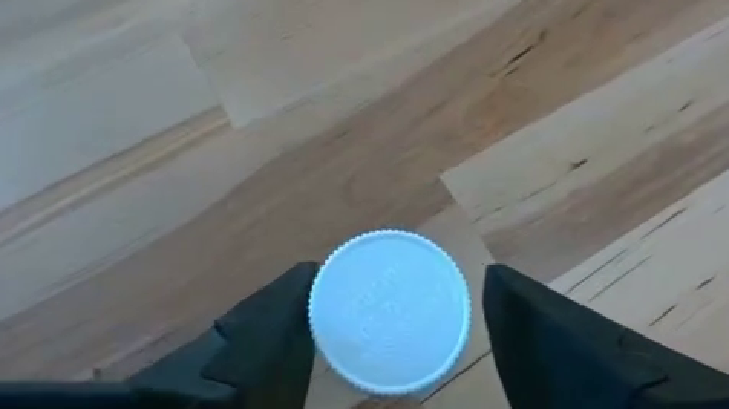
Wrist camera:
Query: Out of the surface at (388, 331) and the surface at (193, 169), which one is the farther away?
A) the surface at (388, 331)
B) the surface at (193, 169)
Result: B) the surface at (193, 169)
Query: Estimate the distance between the camera and the white-capped bottle at pixel (389, 310).
A) 4 in
B) 3 in
Result: B) 3 in
Query: distance from camera to the surface at (697, 221)?
A) 13 in
B) 6 in
C) 3 in
Result: B) 6 in
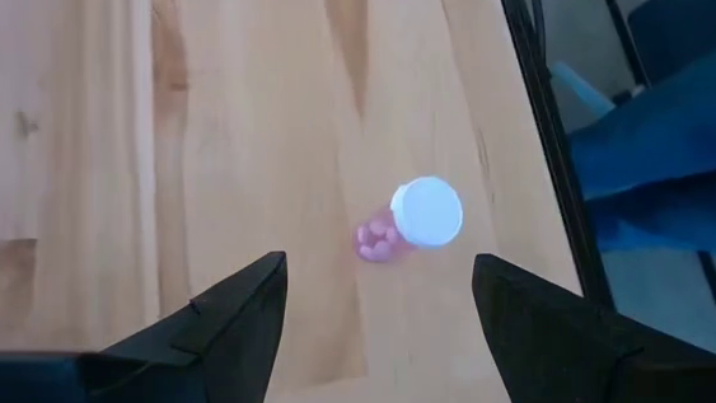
Query: Out of the pink bottle at pixel (412, 219) and the surface at (571, 5), which one is the farther away?
A) the surface at (571, 5)
B) the pink bottle at pixel (412, 219)
Result: A) the surface at (571, 5)
Query: Estimate the distance between the camera and the surface at (399, 28).
A) 5 in
B) 10 in
C) 21 in
D) 2 in
Result: B) 10 in
Query: distance from camera to the surface at (130, 333)?
A) 10 in
B) 7 in
Result: B) 7 in
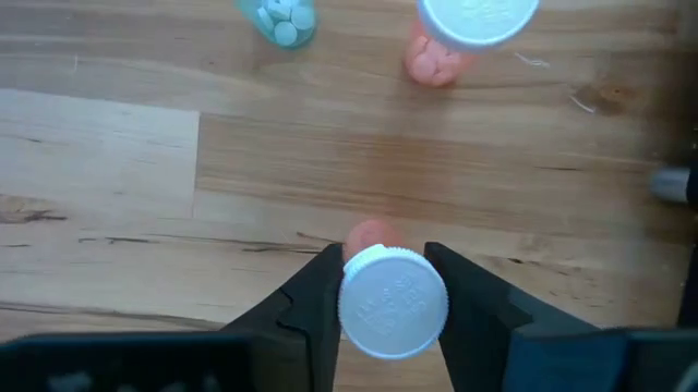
Query: Out of the pink bottle at pixel (393, 298) and the surface at (550, 159), which one is the farther away?
A) the pink bottle at pixel (393, 298)
B) the surface at (550, 159)
Result: B) the surface at (550, 159)
Query: Estimate the distance between the camera and the surface at (49, 268).
A) 11 in
B) 6 in
Result: B) 6 in
Query: distance from camera to the surface at (10, 130)?
A) 12 in
B) 17 in
C) 8 in
D) 6 in
Result: D) 6 in
